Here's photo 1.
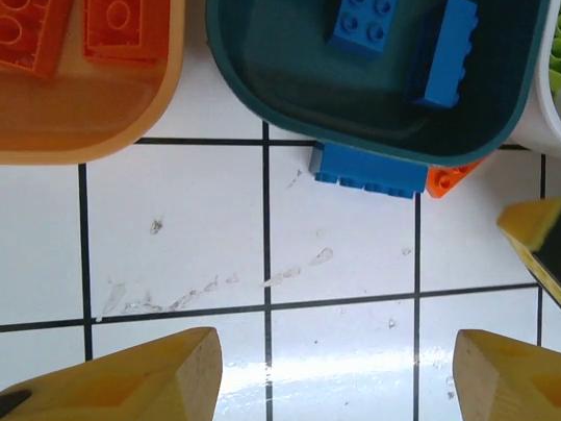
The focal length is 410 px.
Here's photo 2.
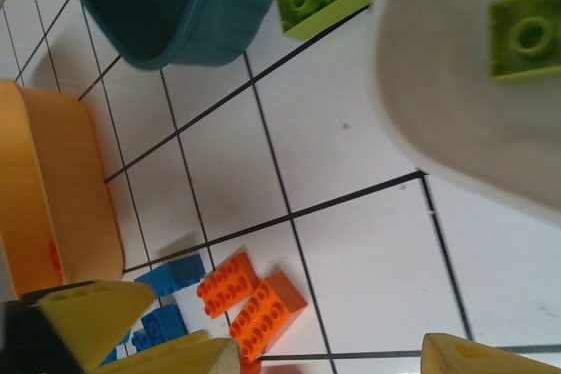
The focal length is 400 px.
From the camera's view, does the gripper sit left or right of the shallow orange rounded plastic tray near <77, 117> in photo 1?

right

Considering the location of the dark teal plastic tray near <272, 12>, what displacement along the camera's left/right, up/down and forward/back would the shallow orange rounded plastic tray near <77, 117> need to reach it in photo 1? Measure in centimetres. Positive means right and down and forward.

[+10.0, -6.5, +2.3]

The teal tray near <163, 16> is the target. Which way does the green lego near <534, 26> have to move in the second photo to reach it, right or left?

left

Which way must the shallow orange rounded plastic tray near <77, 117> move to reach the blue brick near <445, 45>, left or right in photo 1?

right

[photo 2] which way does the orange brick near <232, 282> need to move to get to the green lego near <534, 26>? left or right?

right

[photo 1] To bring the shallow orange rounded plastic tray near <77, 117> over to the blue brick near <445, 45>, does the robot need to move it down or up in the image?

up

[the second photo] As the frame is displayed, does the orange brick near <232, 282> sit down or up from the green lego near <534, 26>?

down

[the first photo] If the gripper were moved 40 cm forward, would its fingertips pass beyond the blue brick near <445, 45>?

yes

